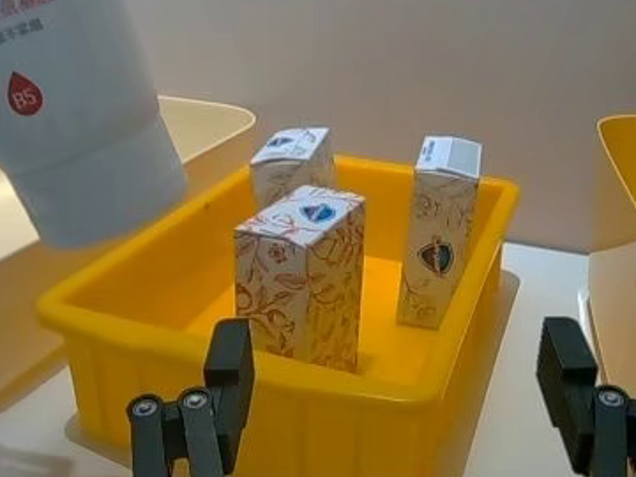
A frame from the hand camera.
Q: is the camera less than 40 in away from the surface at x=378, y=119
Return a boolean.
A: true
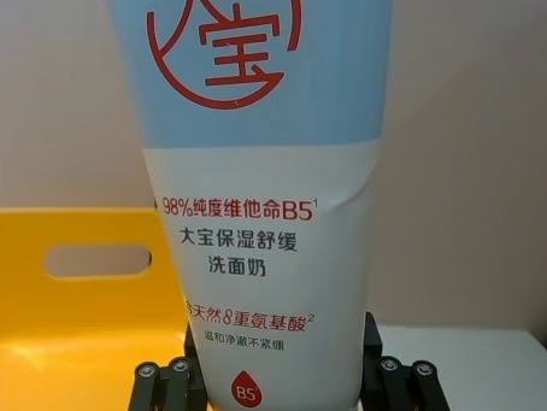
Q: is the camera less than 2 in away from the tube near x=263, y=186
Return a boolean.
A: false
